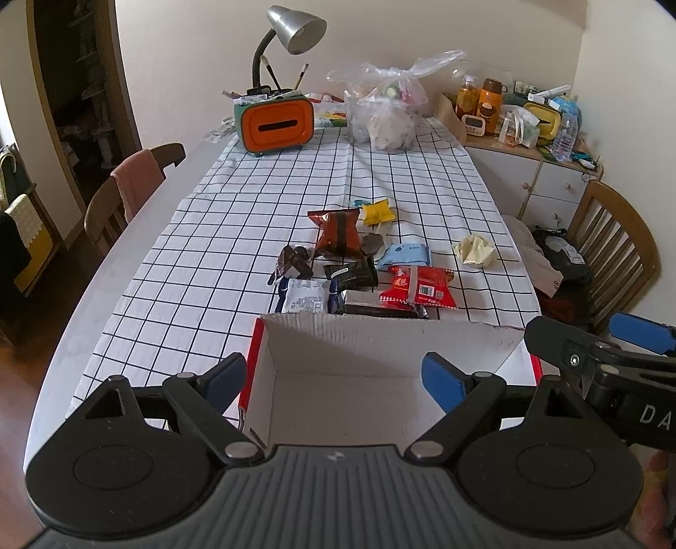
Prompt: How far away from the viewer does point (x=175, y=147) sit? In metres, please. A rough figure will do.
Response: Approx. 0.86 m

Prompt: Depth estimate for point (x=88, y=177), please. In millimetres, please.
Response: Approx. 2463 mm

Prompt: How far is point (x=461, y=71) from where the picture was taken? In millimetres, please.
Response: Approx. 882 mm

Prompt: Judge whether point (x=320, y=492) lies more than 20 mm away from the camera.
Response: Yes

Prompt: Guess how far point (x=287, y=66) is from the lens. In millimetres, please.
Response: Approx. 962 mm

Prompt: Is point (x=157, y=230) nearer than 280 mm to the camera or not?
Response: No

